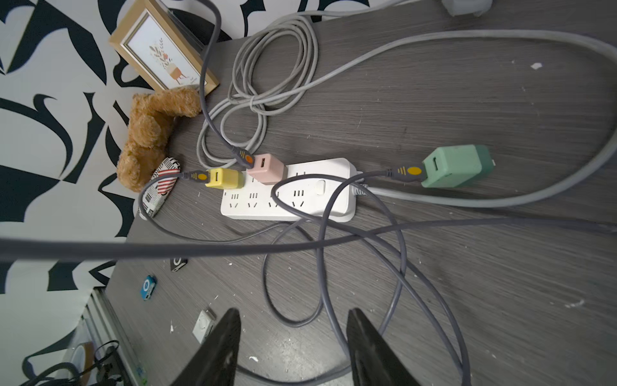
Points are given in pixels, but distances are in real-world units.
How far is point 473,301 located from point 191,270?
0.432 meters

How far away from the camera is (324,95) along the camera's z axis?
354 mm

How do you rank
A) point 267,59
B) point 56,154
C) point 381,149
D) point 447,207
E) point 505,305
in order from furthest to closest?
point 56,154 → point 267,59 → point 381,149 → point 447,207 → point 505,305

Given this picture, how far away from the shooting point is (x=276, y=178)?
0.977ft

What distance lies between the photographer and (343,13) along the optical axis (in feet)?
1.249

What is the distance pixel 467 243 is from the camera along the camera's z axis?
213 mm

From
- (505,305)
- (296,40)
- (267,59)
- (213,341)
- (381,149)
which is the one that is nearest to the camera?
(213,341)

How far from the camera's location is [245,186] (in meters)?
0.355

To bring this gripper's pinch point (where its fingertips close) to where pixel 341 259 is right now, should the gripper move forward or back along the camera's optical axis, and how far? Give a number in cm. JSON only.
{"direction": "forward", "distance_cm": 17.9}

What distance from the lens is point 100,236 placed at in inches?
23.56

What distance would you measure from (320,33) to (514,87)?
30.4 cm

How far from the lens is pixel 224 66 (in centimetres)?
54.2

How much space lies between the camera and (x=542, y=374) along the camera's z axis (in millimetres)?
170

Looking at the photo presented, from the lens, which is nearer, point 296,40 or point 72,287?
point 296,40

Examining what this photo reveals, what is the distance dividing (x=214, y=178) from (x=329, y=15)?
349 millimetres

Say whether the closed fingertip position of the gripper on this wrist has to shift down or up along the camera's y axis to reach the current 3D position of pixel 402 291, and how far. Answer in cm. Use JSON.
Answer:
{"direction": "down", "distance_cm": 4.7}

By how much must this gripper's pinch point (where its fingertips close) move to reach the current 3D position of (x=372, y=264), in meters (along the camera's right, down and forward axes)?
(0.088, 0.026, 0.159)

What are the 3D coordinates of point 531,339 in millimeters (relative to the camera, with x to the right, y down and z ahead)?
(192, 110, 177)

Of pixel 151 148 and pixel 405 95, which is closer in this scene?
pixel 405 95

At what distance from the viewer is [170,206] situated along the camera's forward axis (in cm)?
51.3

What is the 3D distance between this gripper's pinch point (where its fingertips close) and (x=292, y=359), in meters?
0.231

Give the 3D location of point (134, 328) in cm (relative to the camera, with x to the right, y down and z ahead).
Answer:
(-35.4, 27.1, 47.1)

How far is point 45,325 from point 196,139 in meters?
0.591

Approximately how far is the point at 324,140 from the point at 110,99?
0.582 m

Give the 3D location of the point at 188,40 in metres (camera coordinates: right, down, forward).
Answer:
(-0.304, -0.404, 0.607)

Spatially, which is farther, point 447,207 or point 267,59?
point 267,59

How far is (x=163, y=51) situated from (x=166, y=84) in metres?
0.073
